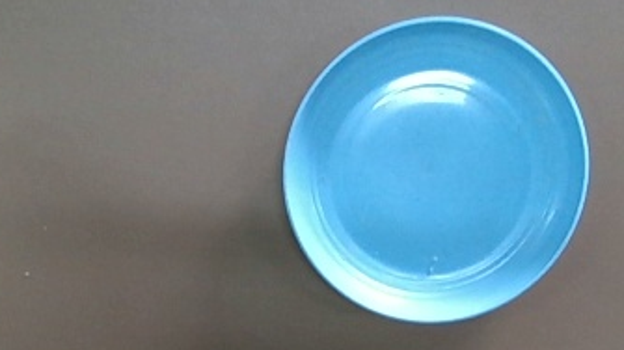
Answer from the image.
Can I get the width of the blue plate (centimeters)? Leave out the unit.
19.7
